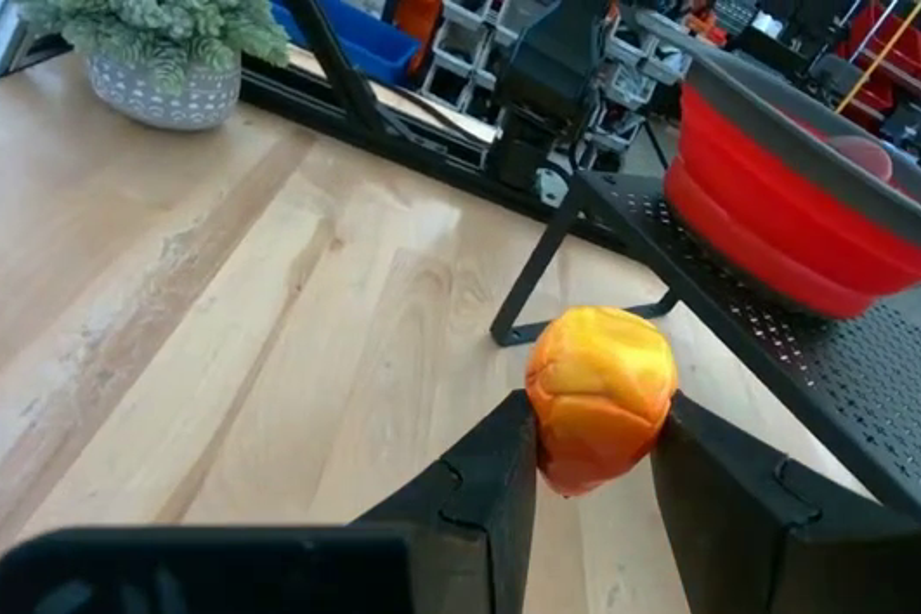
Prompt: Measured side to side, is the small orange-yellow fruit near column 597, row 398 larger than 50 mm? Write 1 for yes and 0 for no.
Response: 0

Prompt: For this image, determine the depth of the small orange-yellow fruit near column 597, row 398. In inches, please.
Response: 3.5 in

